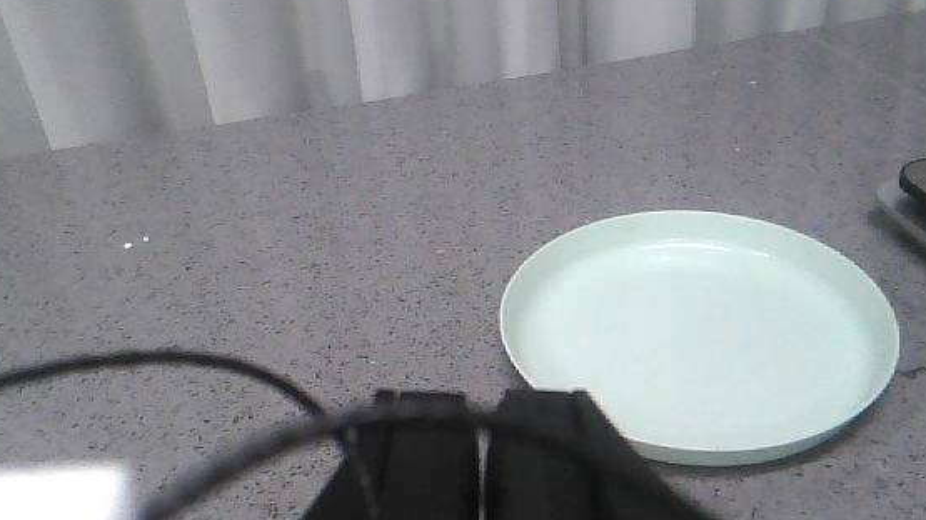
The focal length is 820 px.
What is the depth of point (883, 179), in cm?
52.1
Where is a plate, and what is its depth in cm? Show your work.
Location: (729, 340)
Edge pixels: (503, 338), (898, 338)
Size in the image = 898 - 503 = 395 px
Physical size ≈ 17.8 cm
Distance = focal length * physical size / size in the image = 820 * 17.8 / 395 = 37.0 cm
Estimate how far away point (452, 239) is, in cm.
51.0
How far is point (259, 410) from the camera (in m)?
0.395
